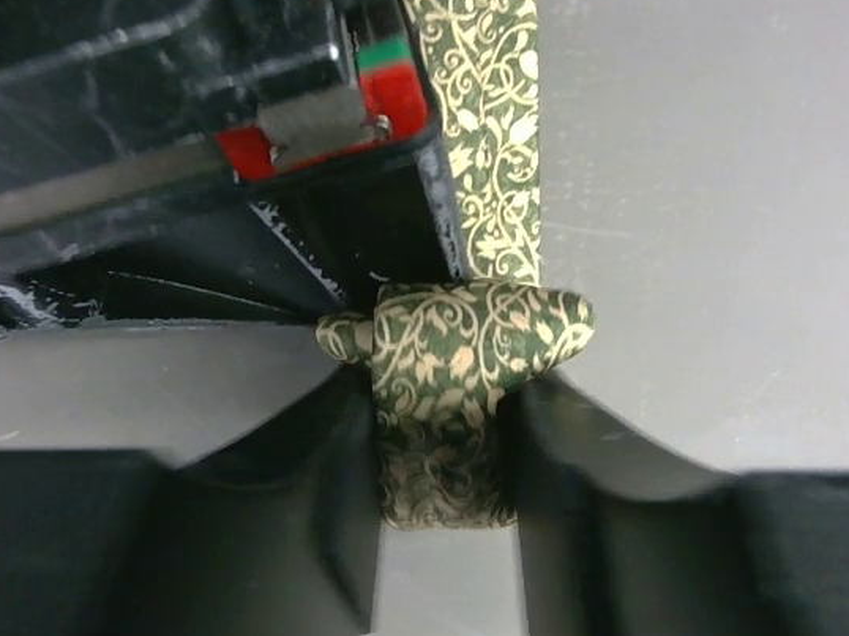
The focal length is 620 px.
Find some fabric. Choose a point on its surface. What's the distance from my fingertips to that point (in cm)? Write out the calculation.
Where the fingertips would meet: pixel (447, 347), depth ≈ 14.9 cm
Fabric: pixel (444, 349), depth ≈ 10.6 cm
Ahead = object depth - fingertip depth = 10.6 - 14.9 = -4.3 cm
Right of the fingertips ≈ -0.1 cm
Down from the fingertips ≈ -0.5 cm
Total distance = √(ahead² + right² + down²) = √((-4.3)² + (-0.1)² + (-0.5)²) = 4.3 cm
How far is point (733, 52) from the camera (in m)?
0.148
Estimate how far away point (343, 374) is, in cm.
11.4
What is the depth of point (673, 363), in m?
0.164
